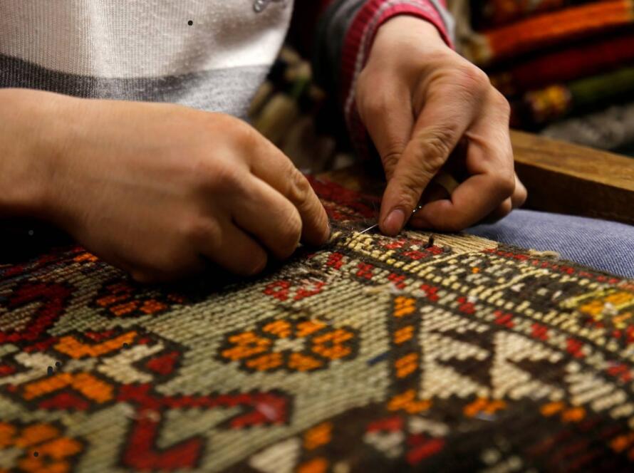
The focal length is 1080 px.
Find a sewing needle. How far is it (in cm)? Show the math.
Location: (377, 224)
Edge pixels: (359, 233), (422, 207)
Apparent span = √((422 - 359)² + (233 - 207)²) = 68 px
Actual span ≈ 3.6 cm
Distance = focal length × actual span / apparent span = 1080 × 3.6 / 68 = 57.2 cm
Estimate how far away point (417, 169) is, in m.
0.562
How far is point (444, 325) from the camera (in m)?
0.448
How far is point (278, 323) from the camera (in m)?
0.458
